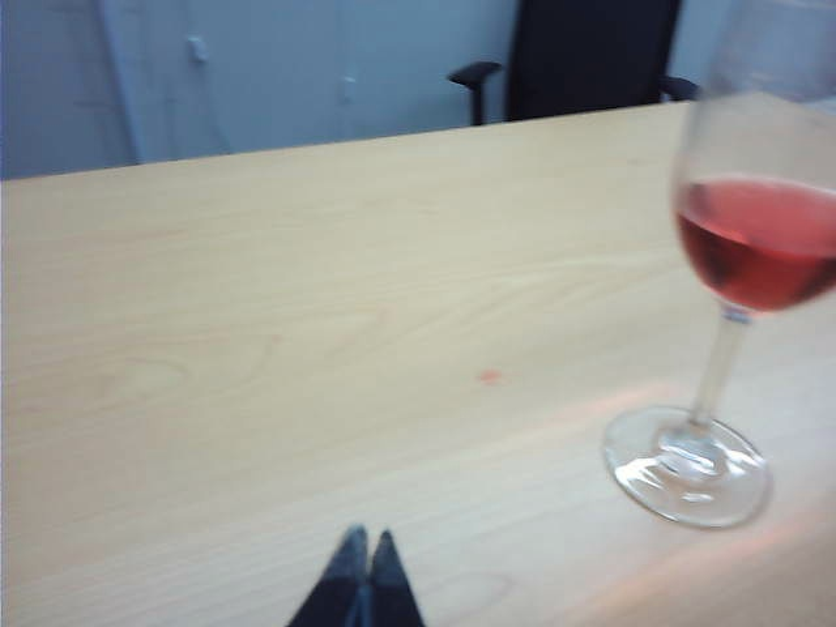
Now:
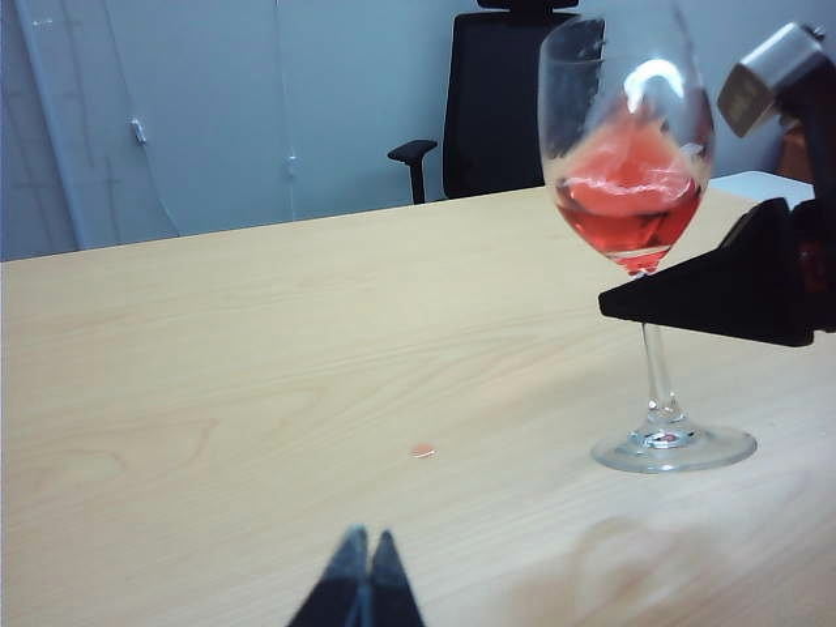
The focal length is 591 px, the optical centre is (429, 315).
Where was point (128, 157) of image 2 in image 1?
[185, 75]
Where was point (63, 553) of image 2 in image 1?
[128, 458]
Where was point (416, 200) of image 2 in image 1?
[475, 124]
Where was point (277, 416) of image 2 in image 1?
[339, 336]
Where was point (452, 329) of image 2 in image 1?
[520, 257]
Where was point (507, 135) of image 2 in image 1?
[576, 57]
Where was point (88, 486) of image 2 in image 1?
[152, 395]
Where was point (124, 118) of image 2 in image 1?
[184, 35]
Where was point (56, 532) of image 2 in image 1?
[122, 438]
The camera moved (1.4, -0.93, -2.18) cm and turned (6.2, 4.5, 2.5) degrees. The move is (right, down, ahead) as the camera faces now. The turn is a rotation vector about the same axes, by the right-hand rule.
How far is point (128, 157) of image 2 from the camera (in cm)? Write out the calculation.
In image 1: (185, 75)
Lens distortion: small
Corrected for the turn = (185, 75) rotated by (-6.2, -4.5, -2.5) degrees = (130, 151)
Shift in y = 151 - 157 = -6 px, too small to triangulate
Depth ≈ 163.4 cm
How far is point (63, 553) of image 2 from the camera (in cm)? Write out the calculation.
In image 1: (128, 458)
Lens distortion: small
Corrected for the turn = (128, 458) rotated by (-6.2, -4.5, -2.5) degrees = (64, 551)
Shift in y = 551 - 553 = -2 px, too small to triangulate
Depth ≈ 29.0 cm
